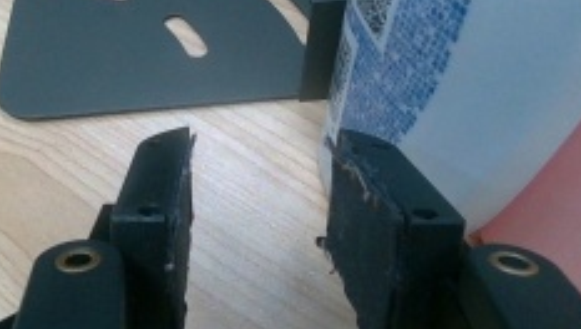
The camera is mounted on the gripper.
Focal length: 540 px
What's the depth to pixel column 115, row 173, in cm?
15.9 cm
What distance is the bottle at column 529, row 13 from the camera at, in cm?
8.2 cm
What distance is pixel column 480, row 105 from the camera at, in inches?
3.8 in
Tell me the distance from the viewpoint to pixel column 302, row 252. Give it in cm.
15.0 cm
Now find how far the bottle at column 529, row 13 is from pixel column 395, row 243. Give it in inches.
1.5 in
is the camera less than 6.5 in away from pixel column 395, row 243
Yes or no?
yes
